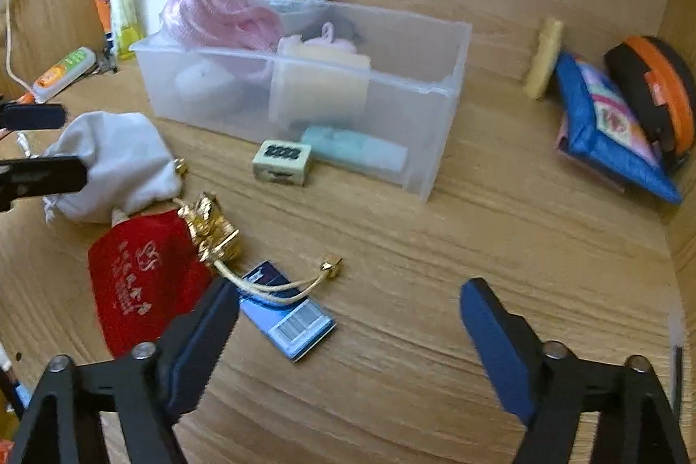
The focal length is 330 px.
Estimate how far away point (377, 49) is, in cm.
30.6
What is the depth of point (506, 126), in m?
0.285
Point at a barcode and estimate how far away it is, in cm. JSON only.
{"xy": [290, 324], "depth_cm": 13.8}
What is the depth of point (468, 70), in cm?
37.6
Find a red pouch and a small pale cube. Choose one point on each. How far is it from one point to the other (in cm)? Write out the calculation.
Red pouch: at (141, 276), depth ≈ 12.9 cm
Small pale cube: at (282, 162), depth ≈ 20.2 cm
Difference across the image ≈ 8.0 cm
Depth difference = 20.2 - 12.9 = 7.3 cm
Straight-line distance = √(difference across the image² + depth difference²) = √(8.0² + 7.3²) = 10.8 cm
